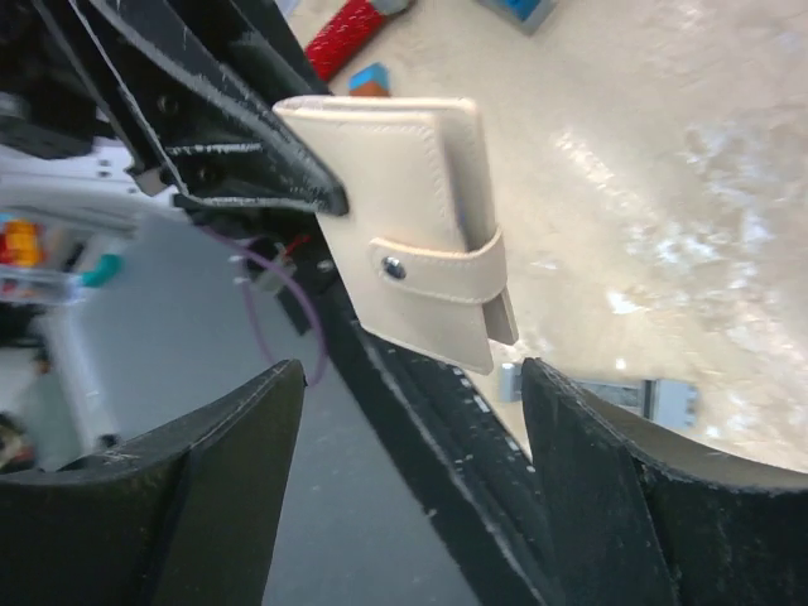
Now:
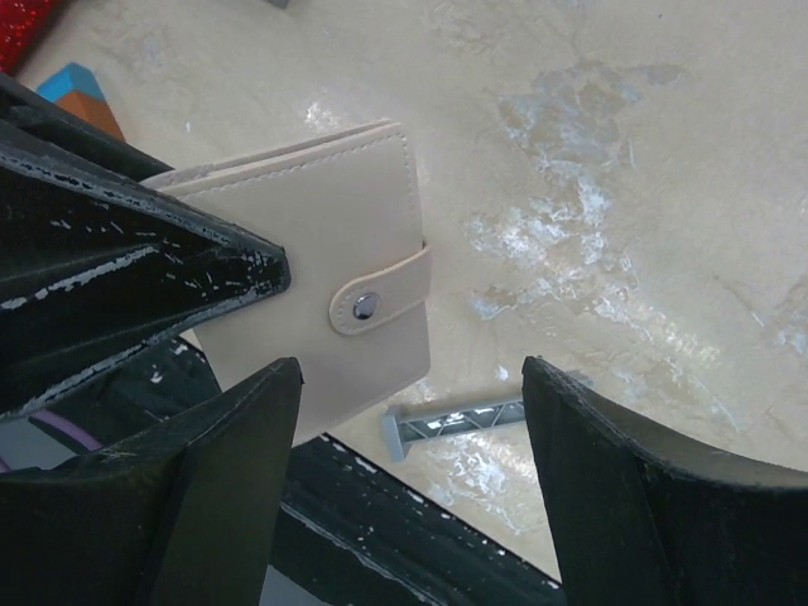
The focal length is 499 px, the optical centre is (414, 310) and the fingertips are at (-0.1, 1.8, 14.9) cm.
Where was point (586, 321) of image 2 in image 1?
[713, 340]
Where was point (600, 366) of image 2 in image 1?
[715, 385]
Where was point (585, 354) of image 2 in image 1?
[703, 369]
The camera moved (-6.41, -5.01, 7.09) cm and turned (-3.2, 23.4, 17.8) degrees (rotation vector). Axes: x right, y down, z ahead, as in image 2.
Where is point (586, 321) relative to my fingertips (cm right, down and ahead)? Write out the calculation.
In image 1: (713, 340)
Lens distortion: small
With the camera's turn undone = (713, 340) rotated by (3.2, -23.4, -17.8) degrees = (475, 259)
Shift in x = 475 - 586 = -111 px
Pixels from centre = 475 - 414 = 61 px
Depth = (focal length * move right - pixels from centre * move ahead) / shift = (499 * (-6.41) - 61 * 7.09) / (-111) = (-3198.59 - 432.49) / (-111) = -3631.08 / (-111) = 32.7 cm
Right of the camera = (x - centre x) * depth / focal length = (586 - 414) * 32.7 / 499 = 11.3 cm
Down from the camera = (y - centre y) * depth / focal length = (321 - 310) * 32.7 / 499 = 0.7 cm
Offset = (right, down, depth) - fingertips = (11.3, 0.7, 32.7) - (-0.1, 1.8, 14.9) = (11.4, -1.1, 17.8) cm
Between the fingers? no
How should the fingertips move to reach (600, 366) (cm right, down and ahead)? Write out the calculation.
In image 1: (715, 385)
Lens distortion: small
With the camera's turn undone = (715, 385) rotated by (3.2, -23.4, -17.8) degrees = (487, 295)
Shift in x = 487 - 600 = -113 px
Pixels from centre = 487 - 414 = 73 px
Depth = (focal length * move right - pixels from centre * move ahead) / shift = (499 * (-6.41) - 73 * 7.09) / (-113) = (-3198.59 - 517.57) / (-113) = -3716.16 / (-113) = 32.9 cm
Right of the camera = (x - centre x) * depth / focal length = (600 - 414) * 32.9 / 499 = 12.3 cm
Down from the camera = (y - centre y) * depth / focal length = (366 - 310) * 32.9 / 499 = 3.7 cm
Offset = (right, down, depth) - fingertips = (12.3, 3.7, 32.9) - (-0.1, 1.8, 14.9) = (12.4, 1.9, 18.0) cm
Between the fingers? no
